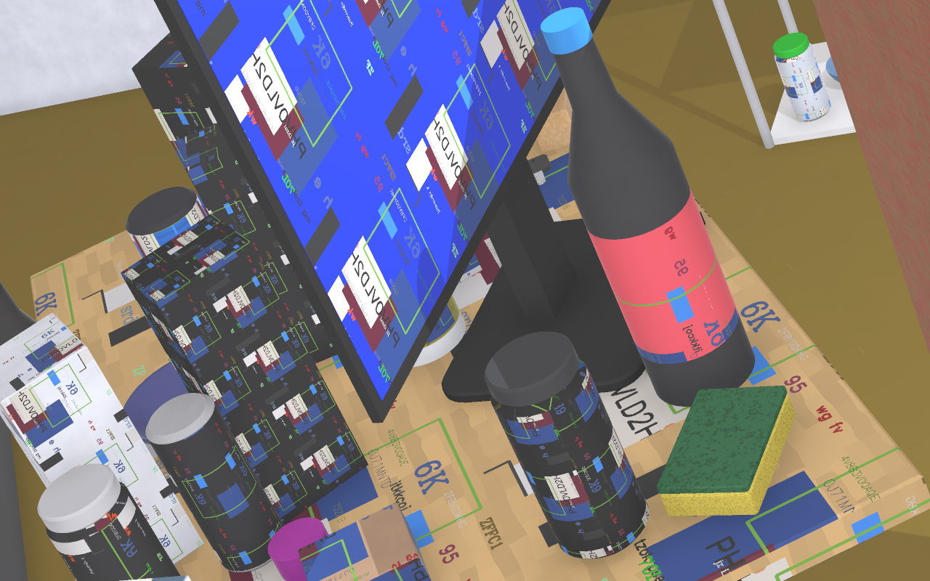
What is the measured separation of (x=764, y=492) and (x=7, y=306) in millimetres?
592

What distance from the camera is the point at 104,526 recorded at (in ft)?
4.799

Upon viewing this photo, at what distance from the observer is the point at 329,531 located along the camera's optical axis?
154.3 cm

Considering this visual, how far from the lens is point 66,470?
59.62 inches

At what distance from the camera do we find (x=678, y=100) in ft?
12.299

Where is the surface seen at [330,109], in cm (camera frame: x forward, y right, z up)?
(136.0, -8.6, 11.6)

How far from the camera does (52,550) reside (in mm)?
3344

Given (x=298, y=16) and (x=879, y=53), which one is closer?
(x=298, y=16)

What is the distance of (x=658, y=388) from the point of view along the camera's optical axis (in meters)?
1.512

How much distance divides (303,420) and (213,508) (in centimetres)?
9.7

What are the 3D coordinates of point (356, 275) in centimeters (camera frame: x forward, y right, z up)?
(136.9, -7.0, 1.0)

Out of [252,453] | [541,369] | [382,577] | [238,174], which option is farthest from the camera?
[238,174]

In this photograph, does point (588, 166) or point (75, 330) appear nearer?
point (588, 166)

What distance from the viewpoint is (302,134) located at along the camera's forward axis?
4.358 ft

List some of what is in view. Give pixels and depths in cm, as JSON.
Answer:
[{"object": "key", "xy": [540, 168], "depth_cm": 185.0}, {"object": "box", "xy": [83, 425], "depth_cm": 150.9}]

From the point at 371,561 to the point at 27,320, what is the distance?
0.355m

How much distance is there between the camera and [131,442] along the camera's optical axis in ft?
5.029

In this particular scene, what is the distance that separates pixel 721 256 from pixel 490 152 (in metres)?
0.217
